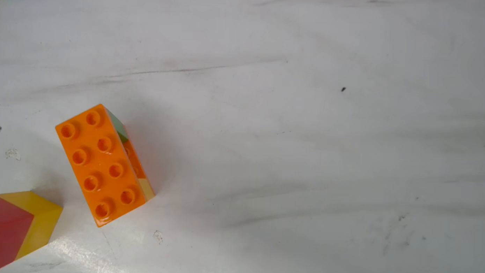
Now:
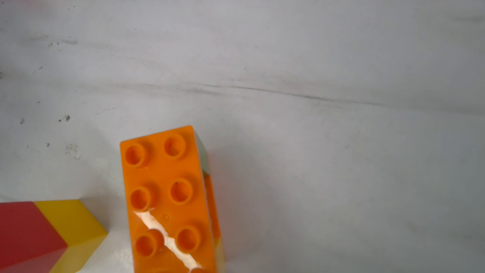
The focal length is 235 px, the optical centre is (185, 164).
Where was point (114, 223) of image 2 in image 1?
[66, 199]
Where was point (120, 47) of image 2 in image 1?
[32, 59]
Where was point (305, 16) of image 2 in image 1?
[168, 14]
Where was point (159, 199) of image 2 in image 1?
[92, 154]
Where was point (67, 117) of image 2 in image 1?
out of view
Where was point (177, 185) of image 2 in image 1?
[101, 141]
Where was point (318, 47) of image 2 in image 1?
[181, 35]
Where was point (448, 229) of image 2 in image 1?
[274, 131]
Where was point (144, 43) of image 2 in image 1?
[51, 53]
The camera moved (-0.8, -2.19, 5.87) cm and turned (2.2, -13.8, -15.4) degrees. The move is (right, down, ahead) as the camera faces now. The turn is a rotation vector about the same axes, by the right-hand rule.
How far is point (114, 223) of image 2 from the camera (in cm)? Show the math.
Match in image 1: (66, 199)
Lens distortion: small
Without the rotation = (66, 199) rotated by (-2.2, 13.8, 15.4) degrees = (124, 182)
Shift in y = 182 - 223 = -41 px
Pixels from centre = 182 - 164 = 18 px
Depth = (focal length · move down - pixels from centre · move ahead) / shift = (235 · (-2.19) - 18 · 5.87) / (-41) = (-514.65 - 105.66) / (-41) = -620.31 / (-41) = 15.1 cm
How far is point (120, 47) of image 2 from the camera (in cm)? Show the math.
Match in image 1: (32, 59)
Lens distortion: small, but non-square pixels can throw off triangulation
Depth ≈ 16.8 cm
